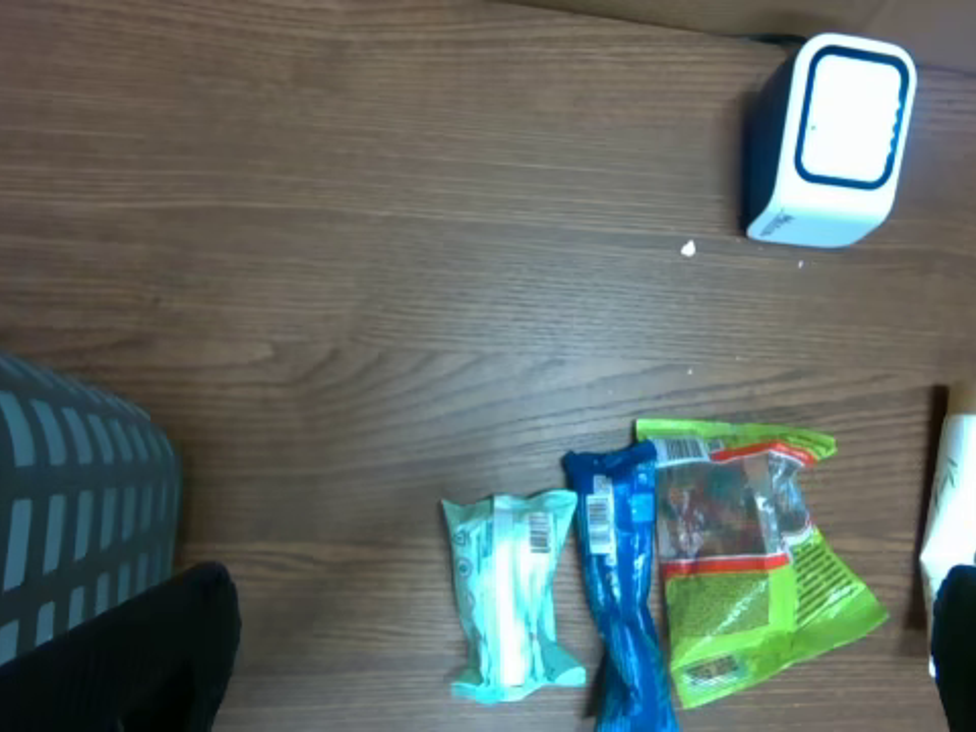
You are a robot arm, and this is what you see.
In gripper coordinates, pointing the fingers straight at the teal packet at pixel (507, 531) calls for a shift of 4 cm left and 19 cm down.
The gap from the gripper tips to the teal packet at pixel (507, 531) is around 31 cm.
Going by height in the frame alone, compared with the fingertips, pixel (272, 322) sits higher.
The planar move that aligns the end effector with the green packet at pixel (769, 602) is 12 cm right and 25 cm down.
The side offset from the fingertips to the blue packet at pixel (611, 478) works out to 2 cm right.
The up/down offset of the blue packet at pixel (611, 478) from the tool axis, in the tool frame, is 18 cm down.
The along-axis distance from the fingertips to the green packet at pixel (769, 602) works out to 24 cm.
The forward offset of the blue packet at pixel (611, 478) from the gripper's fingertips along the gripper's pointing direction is 28 cm.
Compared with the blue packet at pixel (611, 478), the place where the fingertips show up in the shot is lower.
